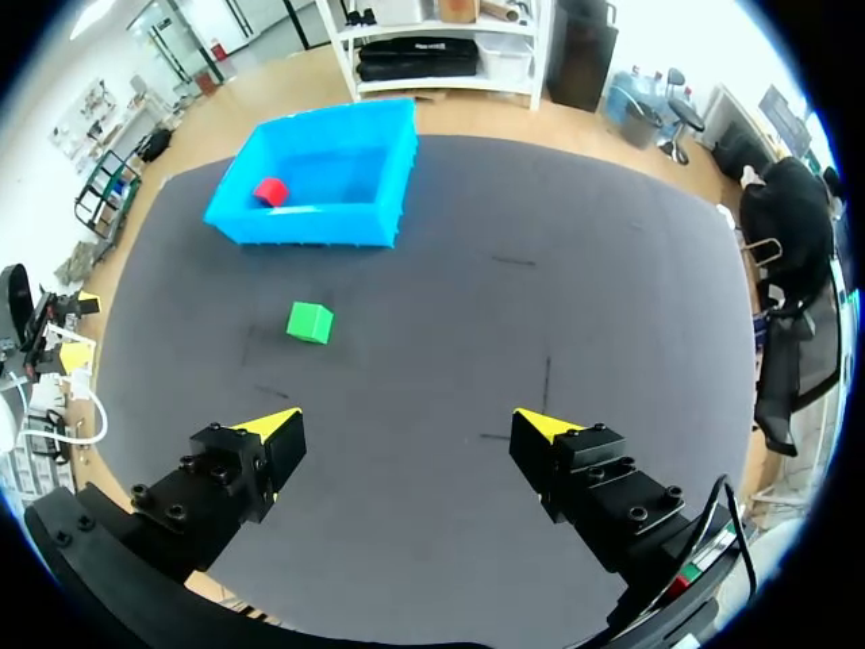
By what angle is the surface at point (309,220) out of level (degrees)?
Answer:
87
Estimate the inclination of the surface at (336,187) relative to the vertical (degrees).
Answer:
89
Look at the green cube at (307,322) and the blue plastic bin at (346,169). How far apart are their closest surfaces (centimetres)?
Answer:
6.8
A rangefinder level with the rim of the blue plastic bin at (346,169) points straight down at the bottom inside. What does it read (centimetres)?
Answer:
7.1
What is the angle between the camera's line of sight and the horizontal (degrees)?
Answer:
75
